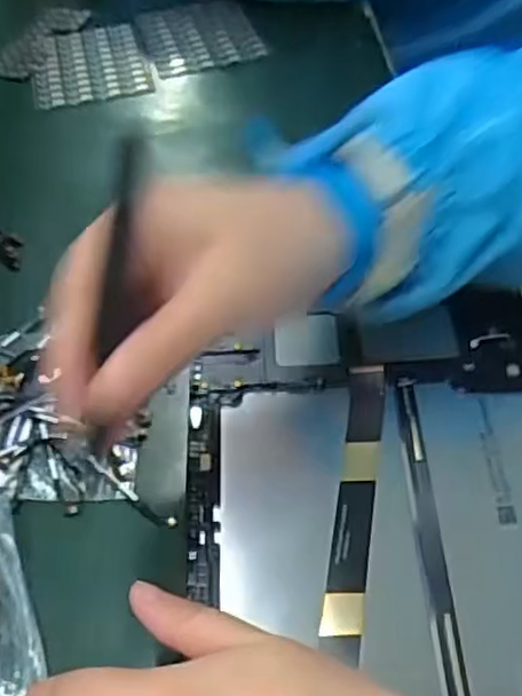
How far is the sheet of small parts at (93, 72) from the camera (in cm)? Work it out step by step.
Opposite edges: (31, 82), (149, 63)
Physical size ≈ 8.8 cm
Size in pixels = √((149 − 31)² + (82 − 63)²) = 120 px
Focal length ≈ 730 px
Distance = focal length × physical size ÷ size in pixels = 730 × 8.8 ÷ 120 = 53.5 cm
